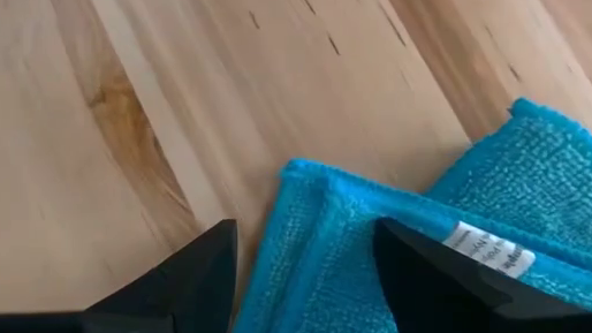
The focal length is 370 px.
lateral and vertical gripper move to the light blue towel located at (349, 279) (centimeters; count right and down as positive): 1.1, 0.9
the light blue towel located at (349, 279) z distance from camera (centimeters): 10.3
